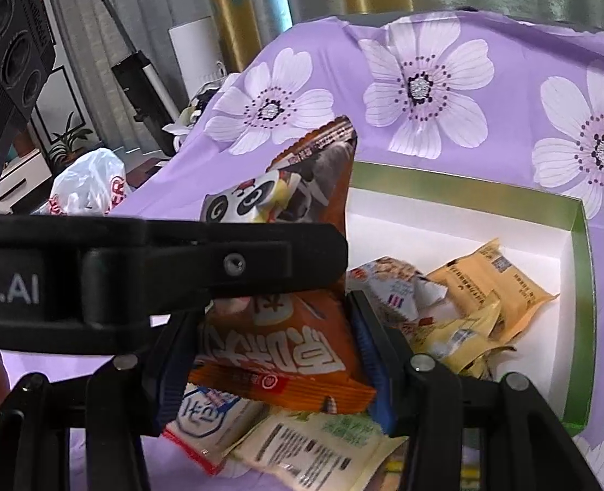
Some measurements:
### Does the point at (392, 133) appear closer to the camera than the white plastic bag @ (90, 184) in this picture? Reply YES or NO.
YES.

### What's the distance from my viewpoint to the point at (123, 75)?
103.5 cm.

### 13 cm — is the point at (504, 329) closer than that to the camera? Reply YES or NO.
NO.

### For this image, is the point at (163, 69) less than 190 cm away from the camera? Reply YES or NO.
YES.

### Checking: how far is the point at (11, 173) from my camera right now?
136.4 cm.

